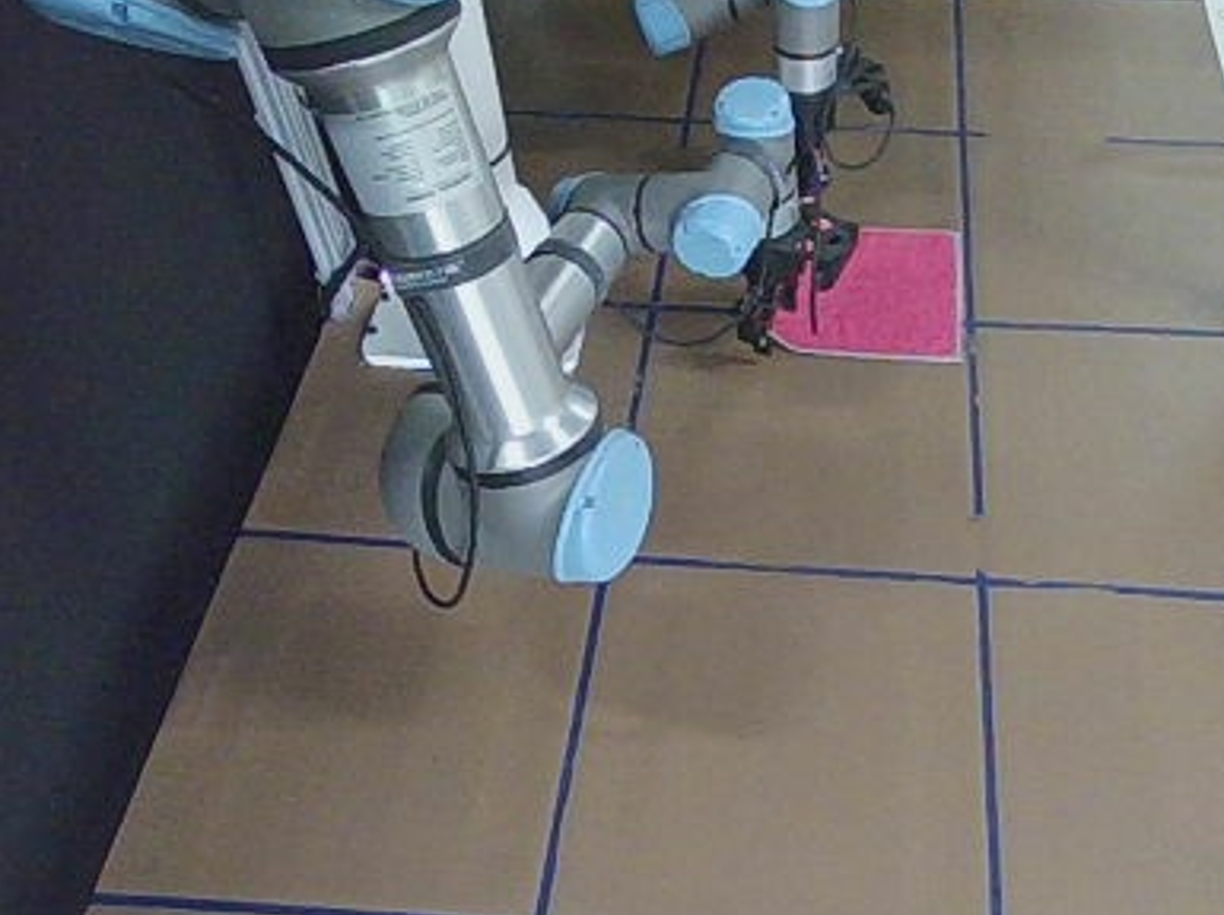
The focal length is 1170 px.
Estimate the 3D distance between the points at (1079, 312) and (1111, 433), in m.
0.208
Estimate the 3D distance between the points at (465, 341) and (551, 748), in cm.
47.3
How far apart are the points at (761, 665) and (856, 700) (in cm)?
10.2
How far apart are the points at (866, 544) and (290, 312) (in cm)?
86.1
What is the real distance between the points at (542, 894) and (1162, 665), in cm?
64.4
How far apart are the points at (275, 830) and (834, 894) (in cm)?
51.4
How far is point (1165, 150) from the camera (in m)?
1.670
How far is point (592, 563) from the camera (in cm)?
86.0
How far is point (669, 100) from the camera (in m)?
1.743
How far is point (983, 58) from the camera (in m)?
1.810
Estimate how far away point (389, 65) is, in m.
0.641
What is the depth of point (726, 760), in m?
1.115
